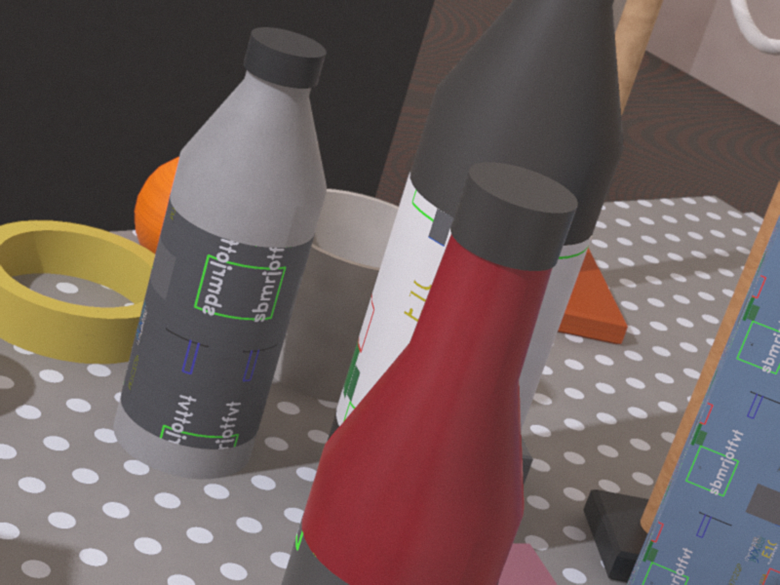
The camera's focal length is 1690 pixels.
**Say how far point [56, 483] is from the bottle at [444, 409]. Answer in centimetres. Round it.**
27

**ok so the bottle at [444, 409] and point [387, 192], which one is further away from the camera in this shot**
point [387, 192]

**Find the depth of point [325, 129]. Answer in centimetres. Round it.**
146

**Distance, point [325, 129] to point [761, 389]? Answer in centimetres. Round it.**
90

